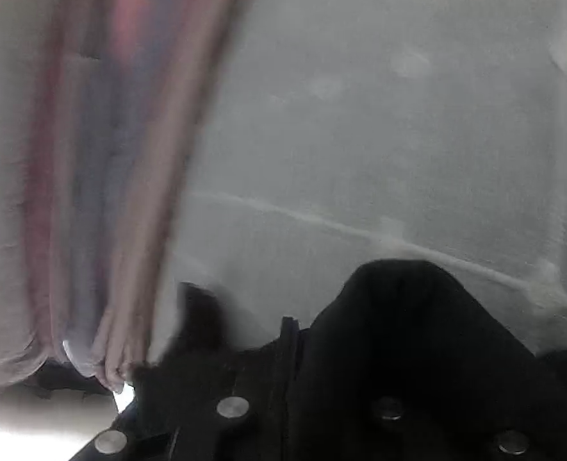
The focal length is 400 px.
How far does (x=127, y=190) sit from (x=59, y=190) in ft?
0.342

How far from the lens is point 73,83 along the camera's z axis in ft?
1.362

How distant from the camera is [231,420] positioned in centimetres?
7.7

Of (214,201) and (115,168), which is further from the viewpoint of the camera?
(115,168)

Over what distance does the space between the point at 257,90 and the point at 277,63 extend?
3.4cm

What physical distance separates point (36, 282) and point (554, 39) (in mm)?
698

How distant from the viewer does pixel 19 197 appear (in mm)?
477

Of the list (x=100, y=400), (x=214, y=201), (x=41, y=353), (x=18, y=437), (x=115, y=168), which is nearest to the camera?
(x=214, y=201)

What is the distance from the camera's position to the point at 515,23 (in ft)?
0.324

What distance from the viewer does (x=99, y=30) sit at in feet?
1.299

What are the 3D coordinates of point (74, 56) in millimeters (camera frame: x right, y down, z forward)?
(-255, -208, 395)

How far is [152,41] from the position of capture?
1.298 feet

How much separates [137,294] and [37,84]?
33.5cm

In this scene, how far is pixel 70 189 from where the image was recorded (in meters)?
0.500

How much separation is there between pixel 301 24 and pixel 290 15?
0.028 m

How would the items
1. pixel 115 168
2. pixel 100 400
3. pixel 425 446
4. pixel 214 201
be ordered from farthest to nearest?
1. pixel 100 400
2. pixel 115 168
3. pixel 214 201
4. pixel 425 446

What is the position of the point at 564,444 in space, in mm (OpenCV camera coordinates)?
(59, 46, 59)

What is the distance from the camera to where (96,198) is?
0.522 meters

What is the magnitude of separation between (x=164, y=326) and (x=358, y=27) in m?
0.465

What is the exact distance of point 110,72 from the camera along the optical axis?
427 millimetres

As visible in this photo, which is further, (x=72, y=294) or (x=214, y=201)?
(x=72, y=294)

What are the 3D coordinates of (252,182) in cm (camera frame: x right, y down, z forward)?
(-2.3, -3.5, 28.6)

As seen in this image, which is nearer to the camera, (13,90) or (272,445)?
(272,445)
